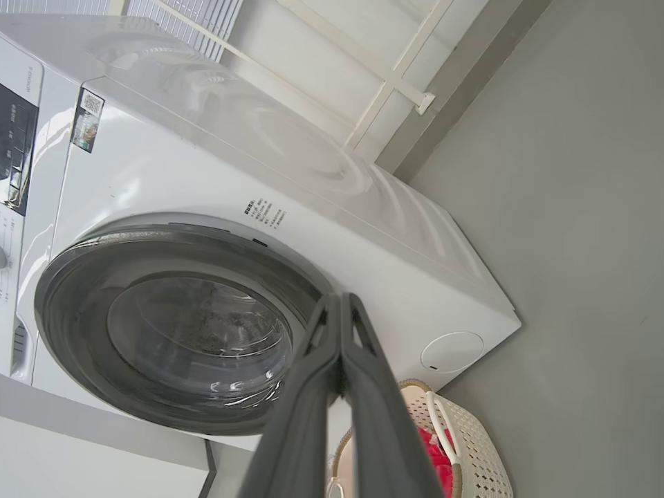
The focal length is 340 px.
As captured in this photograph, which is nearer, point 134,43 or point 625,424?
point 625,424

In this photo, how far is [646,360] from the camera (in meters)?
0.395

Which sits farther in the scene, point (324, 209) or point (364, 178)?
point (364, 178)

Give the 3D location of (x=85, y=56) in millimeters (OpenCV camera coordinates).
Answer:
(-277, -217, 363)

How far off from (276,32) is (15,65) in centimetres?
89.6

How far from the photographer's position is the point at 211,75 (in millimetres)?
588

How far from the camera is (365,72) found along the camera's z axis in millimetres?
1095

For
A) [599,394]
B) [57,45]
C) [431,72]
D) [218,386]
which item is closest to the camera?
[57,45]

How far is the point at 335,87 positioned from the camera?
1.120 meters

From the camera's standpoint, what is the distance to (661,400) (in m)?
0.366

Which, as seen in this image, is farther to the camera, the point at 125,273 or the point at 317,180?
the point at 317,180

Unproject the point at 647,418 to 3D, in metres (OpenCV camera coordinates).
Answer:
(0.357, 0.192, 0.371)

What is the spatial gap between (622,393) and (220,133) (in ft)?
1.941

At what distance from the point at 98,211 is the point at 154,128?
12.5 centimetres

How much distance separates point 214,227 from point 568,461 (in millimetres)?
534

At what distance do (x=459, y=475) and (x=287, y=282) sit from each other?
287mm

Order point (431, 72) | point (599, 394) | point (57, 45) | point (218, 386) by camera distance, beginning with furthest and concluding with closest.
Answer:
point (431, 72) → point (218, 386) → point (599, 394) → point (57, 45)

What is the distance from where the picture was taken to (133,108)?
342mm

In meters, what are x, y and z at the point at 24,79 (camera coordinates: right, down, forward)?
(-0.297, -0.163, 0.308)

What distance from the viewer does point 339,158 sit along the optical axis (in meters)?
0.633

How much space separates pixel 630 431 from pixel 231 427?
0.590m

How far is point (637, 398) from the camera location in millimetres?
388

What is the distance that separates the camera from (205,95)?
49.0cm
